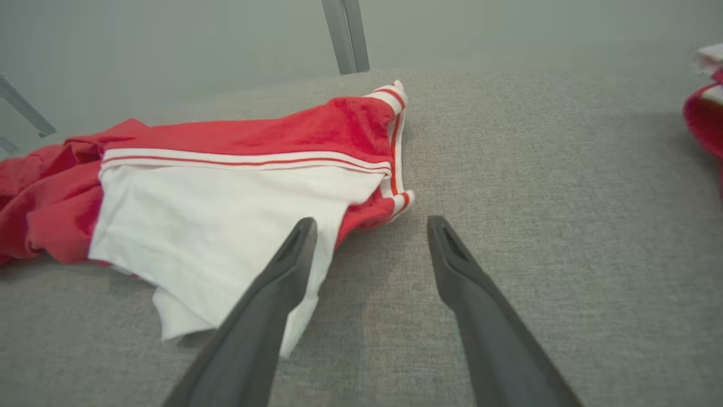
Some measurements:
closest between the spot at (347, 380) and the spot at (601, 144): the spot at (347, 380)
camera-nearest of the spot at (203, 180) and the spot at (170, 319): the spot at (170, 319)
the spot at (530, 250) distance from lens: 138 millimeters
distance from camera to the spot at (338, 115): 195 millimeters
the spot at (608, 251) distance from viewpoint: 131 millimeters
3D distance between the spot at (608, 251) and the spot at (203, 180): 208 millimeters
estimated 3D distance, the spot at (601, 144) to the spot at (338, 115): 176 millimeters
